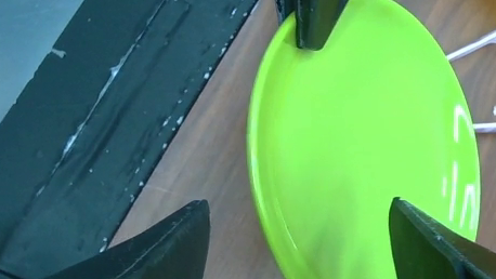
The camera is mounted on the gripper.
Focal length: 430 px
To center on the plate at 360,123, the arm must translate right.
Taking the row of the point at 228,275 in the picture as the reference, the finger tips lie above it.
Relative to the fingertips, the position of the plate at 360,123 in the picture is higher.
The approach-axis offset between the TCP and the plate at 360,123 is 4.9 centimetres.
